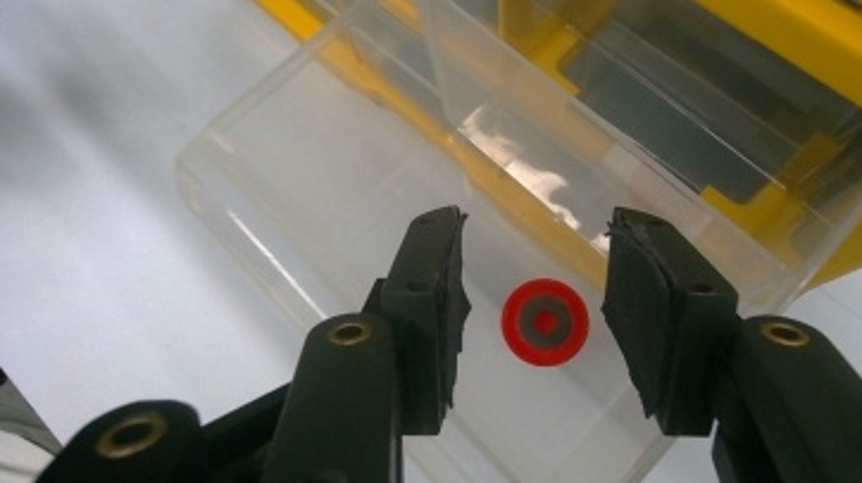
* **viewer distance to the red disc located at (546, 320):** 174 millimetres
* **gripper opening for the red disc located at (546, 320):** 28 millimetres
